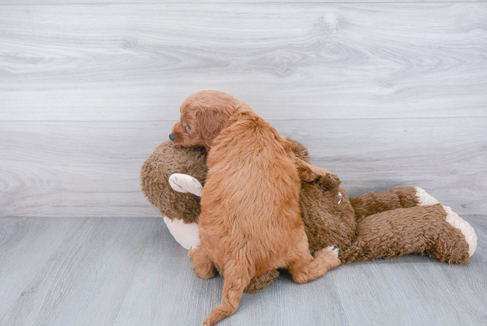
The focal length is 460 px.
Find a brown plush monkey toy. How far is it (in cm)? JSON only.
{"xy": [319, 214], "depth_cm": 68.9}
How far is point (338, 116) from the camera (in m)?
0.776
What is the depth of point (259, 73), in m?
0.754
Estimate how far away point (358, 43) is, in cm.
74.2
